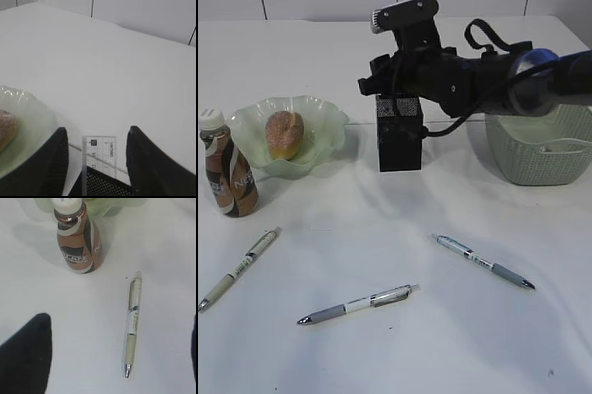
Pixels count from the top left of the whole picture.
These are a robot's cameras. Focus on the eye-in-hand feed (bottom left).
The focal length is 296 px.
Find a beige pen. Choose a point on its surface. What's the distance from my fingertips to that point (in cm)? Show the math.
Where the fingertips would meet: at (121, 334), depth: about 12.0 cm
Beige pen: at (131, 324), depth: about 40.9 cm
Forward = object depth - fingertip depth = 40.9 - 12.0 = 28.9 cm
Right of the fingertips: about 1.8 cm
Down from the fingertips: about 6.3 cm
Straight-line distance = sqrt(forward^2 + right^2 + down^2) = sqrt(28.9^2 + 1.8^2 + 6.3^2) = 29.6 cm
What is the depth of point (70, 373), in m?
0.391
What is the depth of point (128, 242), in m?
0.475
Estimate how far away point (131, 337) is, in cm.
40.0
